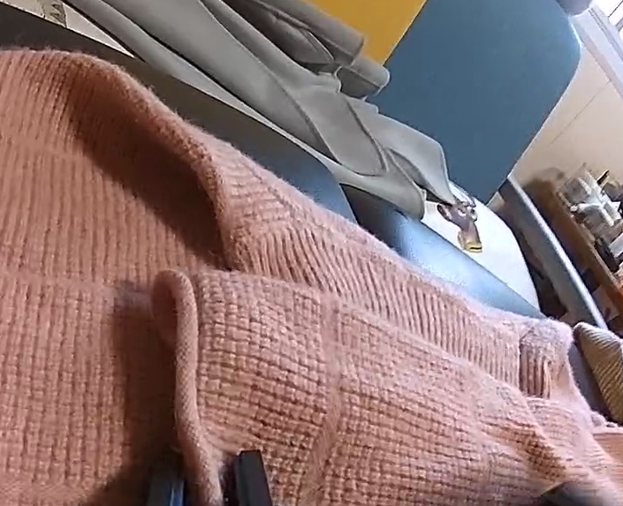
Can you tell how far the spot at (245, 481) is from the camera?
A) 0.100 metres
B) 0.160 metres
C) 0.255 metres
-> A) 0.100 metres
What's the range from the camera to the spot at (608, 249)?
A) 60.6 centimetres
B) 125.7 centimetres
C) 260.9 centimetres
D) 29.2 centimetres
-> B) 125.7 centimetres
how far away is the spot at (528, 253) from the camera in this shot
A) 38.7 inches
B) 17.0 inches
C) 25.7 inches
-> A) 38.7 inches
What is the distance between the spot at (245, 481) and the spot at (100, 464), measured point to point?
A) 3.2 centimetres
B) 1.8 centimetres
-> A) 3.2 centimetres
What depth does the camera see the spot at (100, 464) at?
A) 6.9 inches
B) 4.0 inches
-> B) 4.0 inches
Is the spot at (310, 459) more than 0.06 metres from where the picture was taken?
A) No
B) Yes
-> B) Yes
